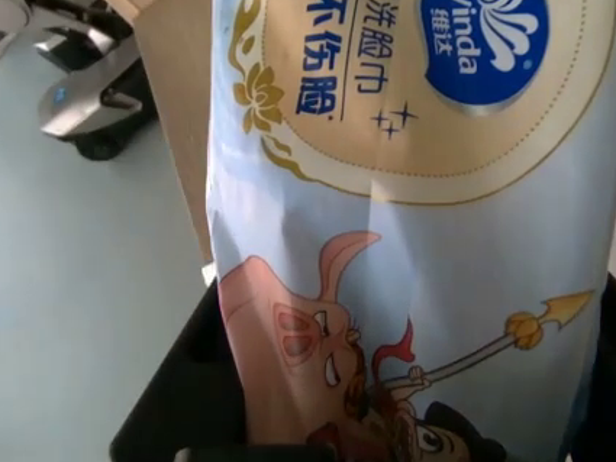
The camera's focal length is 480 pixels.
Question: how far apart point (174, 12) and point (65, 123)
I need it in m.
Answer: 1.08 meters

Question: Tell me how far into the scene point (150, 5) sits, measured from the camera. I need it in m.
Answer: 0.58 meters

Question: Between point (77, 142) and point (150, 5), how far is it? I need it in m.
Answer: 1.11 meters

